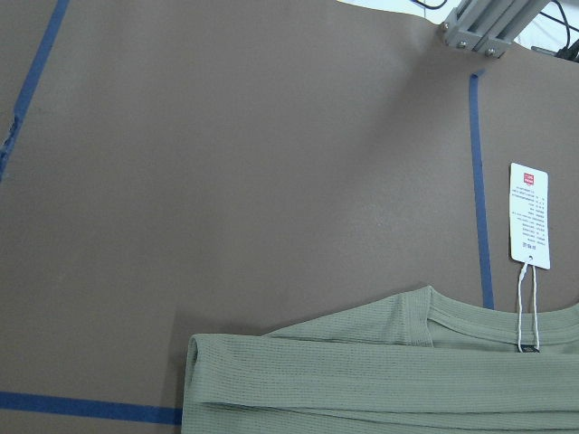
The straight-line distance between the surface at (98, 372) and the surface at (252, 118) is 9 in.
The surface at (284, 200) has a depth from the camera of 14 in.
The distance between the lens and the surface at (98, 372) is 11 in.
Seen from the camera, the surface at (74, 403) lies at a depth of 11 in.
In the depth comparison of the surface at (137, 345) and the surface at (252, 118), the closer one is the surface at (137, 345).
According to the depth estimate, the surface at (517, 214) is 15 in from the camera.
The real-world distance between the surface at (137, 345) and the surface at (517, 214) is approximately 14 in.
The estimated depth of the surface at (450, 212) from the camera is 15 in.
